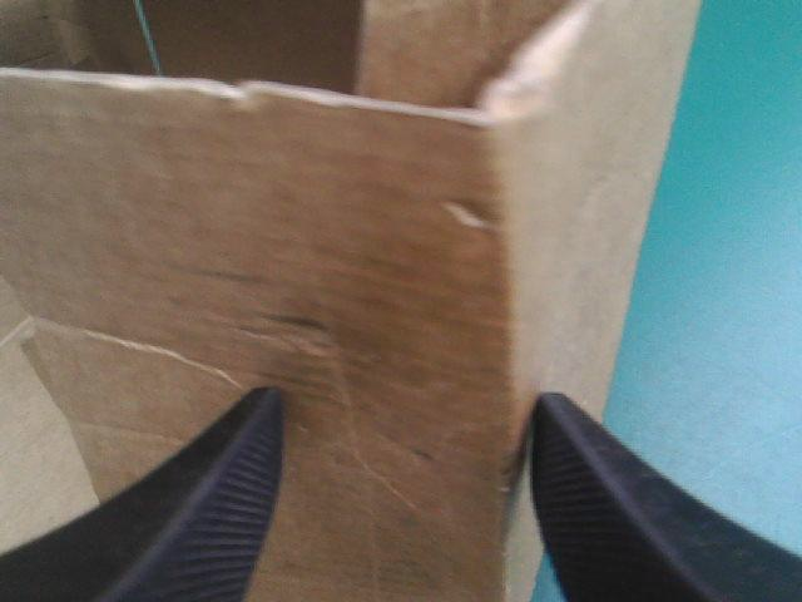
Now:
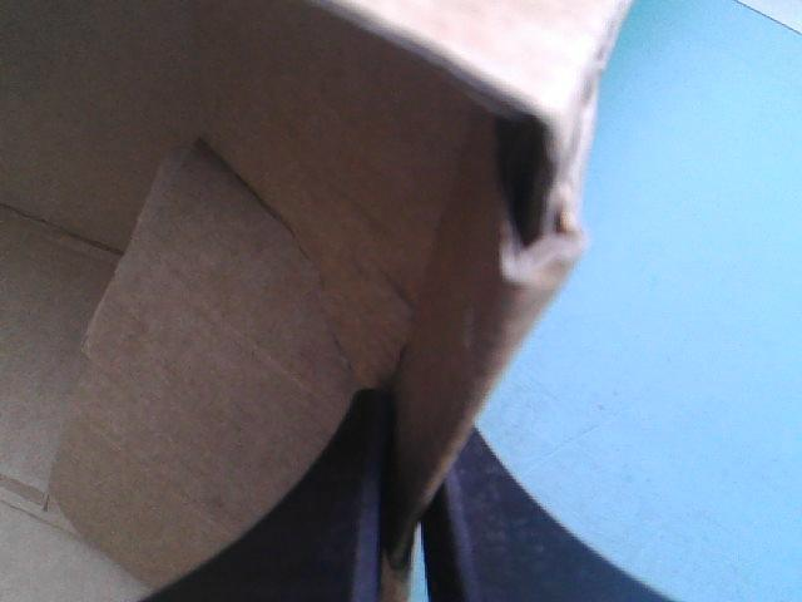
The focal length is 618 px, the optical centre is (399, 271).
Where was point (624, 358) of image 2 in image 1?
out of view
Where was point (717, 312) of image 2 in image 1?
out of view
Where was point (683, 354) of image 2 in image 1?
out of view
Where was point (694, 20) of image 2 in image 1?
out of view
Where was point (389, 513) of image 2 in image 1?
on the gripper
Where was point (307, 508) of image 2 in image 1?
on the gripper
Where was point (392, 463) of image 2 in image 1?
on the gripper
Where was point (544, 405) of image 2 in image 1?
[744, 384]
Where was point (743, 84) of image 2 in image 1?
out of view
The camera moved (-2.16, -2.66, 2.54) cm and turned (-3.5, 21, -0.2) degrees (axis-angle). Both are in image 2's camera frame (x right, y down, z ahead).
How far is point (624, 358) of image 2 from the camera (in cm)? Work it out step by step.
In image 1: out of view, so can't triangulate
Estimated depth ≈ 27.0 cm
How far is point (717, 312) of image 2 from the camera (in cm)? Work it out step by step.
In image 1: out of view, so can't triangulate
Estimated depth ≈ 28.8 cm
